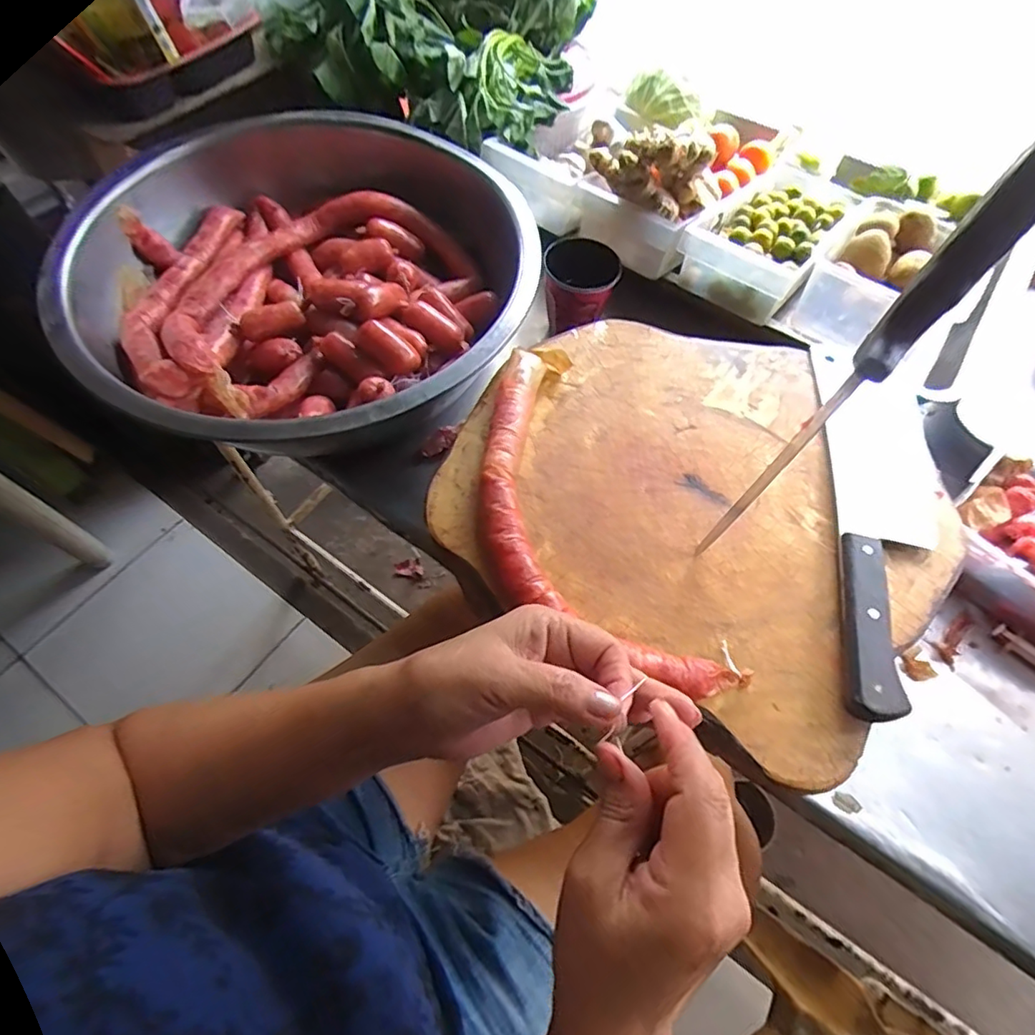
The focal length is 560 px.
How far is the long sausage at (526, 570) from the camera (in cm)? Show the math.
Opposite edges: (510, 355), (705, 700)
Physical size ≈ 30.0 cm
Apparent size = √((705 - 510)² + (700 - 355)²) = 396 px
Distance = focal length × physical size / apparent size = 560 × 30.0 / 396 = 42.4 cm
